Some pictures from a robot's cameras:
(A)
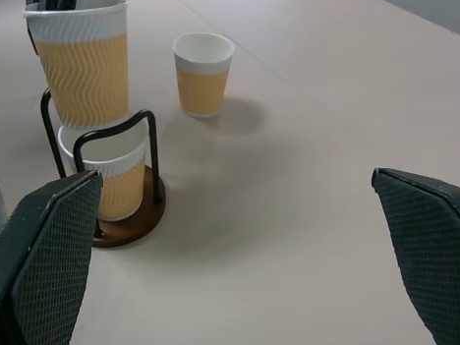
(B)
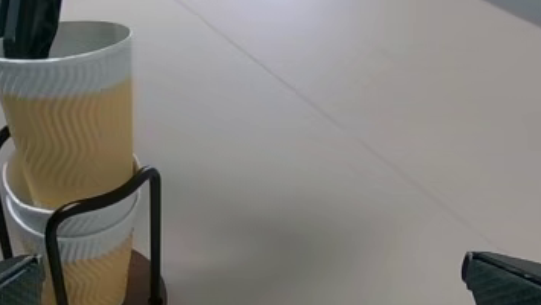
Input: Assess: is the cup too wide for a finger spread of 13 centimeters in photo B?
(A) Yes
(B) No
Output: B
